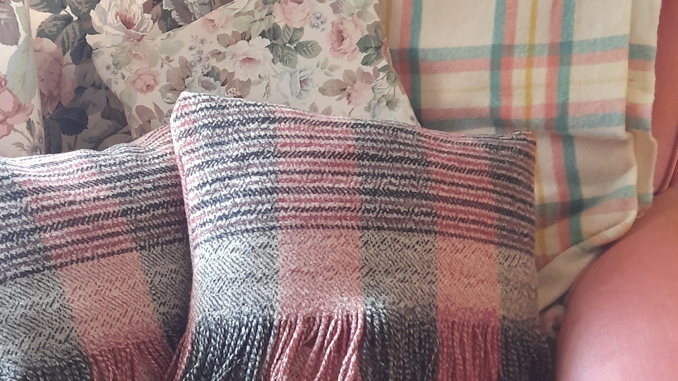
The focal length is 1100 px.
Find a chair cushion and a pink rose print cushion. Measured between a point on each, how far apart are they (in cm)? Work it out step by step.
Chair cushion: at (354, 325), depth ≈ 111.7 cm
Pink rose print cushion: at (263, 48), depth ≈ 144.8 cm
Offset across the image ≈ 34.4 cm
Depth offset = 144.8 − 111.7 = 33.1 cm
Distance = √(offset across the image² + depth offset²) = √(34.4² + 33.1²) = 47.7 cm
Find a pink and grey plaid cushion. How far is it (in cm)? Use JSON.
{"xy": [59, 327], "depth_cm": 112.7}
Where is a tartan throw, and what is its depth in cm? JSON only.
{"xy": [518, 12], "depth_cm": 139.3}
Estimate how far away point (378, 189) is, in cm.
118.9
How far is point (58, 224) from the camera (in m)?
1.16
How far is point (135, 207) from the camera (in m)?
1.21
